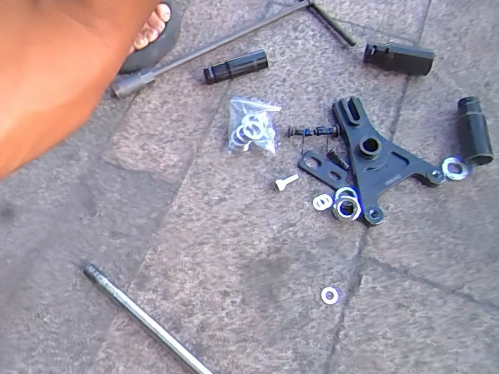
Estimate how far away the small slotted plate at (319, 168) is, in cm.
43.1
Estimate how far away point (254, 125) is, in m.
0.436
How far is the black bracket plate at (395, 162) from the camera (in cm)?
42.6
